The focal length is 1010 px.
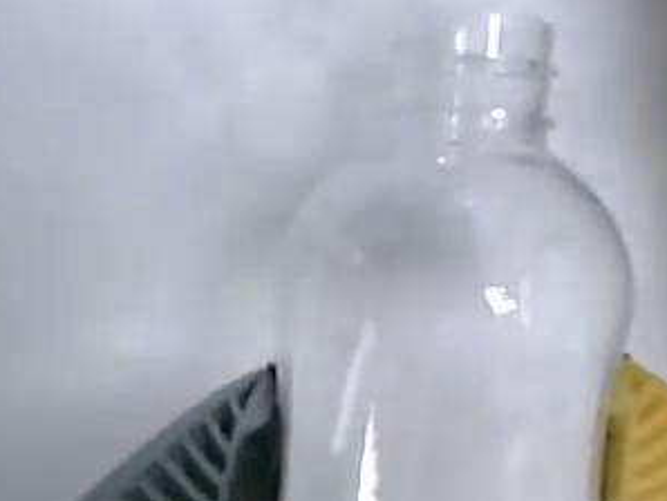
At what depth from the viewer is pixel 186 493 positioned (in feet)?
0.349

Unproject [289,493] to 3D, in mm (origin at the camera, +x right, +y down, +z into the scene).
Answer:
(-5, 29, 123)

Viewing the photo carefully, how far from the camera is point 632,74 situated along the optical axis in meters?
0.138

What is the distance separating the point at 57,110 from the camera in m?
0.144

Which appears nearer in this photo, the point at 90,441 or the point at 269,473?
the point at 269,473

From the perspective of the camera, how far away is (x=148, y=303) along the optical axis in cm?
15.5

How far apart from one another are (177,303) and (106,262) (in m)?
0.012

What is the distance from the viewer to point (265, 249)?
15.1cm

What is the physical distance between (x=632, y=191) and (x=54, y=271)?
8.6 centimetres

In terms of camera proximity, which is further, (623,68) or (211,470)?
(623,68)

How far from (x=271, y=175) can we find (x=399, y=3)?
0.031 metres

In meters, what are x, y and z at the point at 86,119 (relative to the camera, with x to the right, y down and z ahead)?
(-0.034, -0.018, 0.144)

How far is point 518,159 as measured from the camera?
13.3 centimetres

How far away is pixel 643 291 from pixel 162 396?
3.02 inches

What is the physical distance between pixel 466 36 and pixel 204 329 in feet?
0.195

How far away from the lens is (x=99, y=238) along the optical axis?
0.151 metres

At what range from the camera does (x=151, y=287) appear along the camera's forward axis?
0.505ft

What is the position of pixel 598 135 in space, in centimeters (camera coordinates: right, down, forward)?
(3.8, -1.6, 14.1)

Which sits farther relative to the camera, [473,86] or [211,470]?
[473,86]

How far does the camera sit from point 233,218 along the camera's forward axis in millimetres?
149

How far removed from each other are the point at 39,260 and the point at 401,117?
0.191 feet
